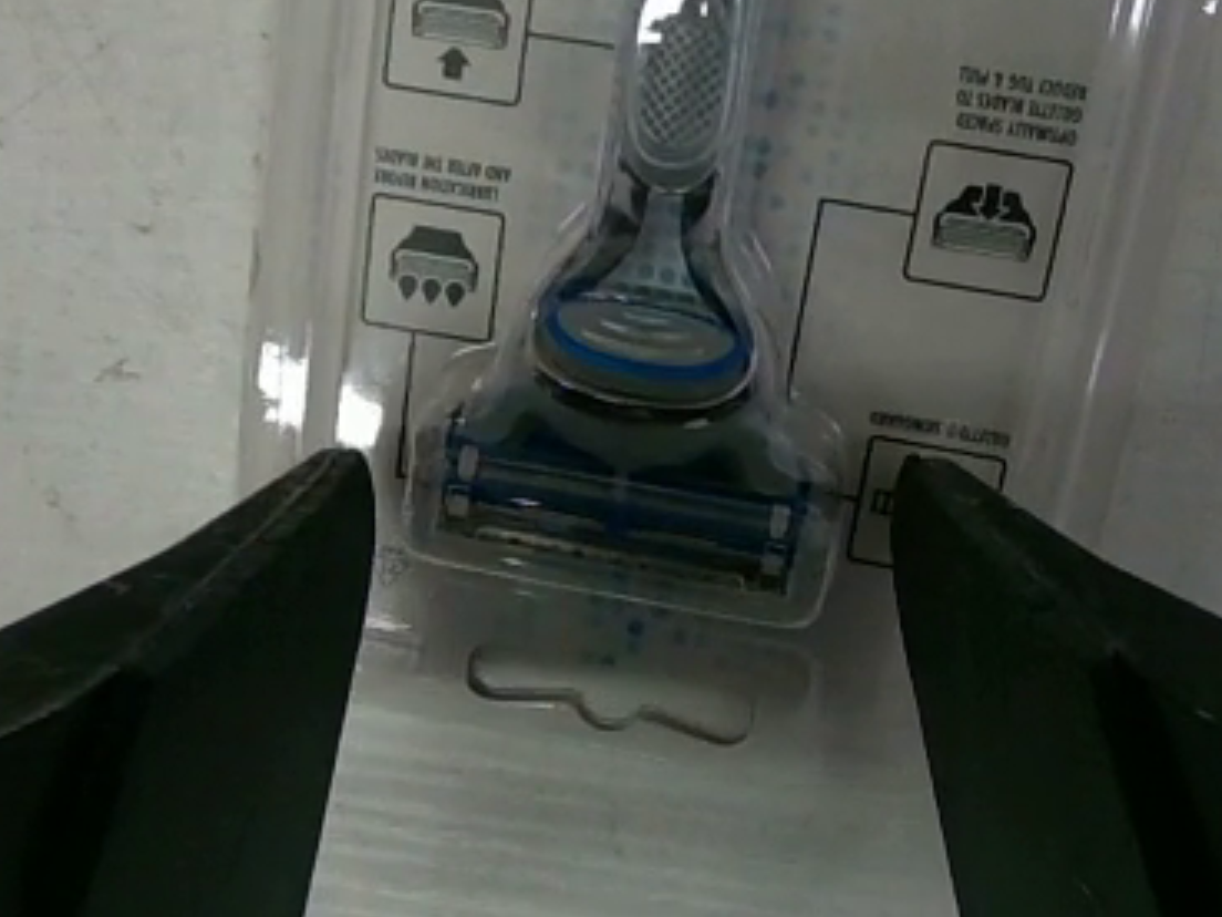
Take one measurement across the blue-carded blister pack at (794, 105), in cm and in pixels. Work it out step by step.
Real size ≈ 10.2 cm
Edge pixels: (280, 64), (1177, 137)
Apparent size = √((1177 - 280)² + (137 - 64)²) = 900 px
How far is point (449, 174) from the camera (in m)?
0.154
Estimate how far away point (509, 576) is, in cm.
15.5
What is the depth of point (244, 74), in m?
0.155
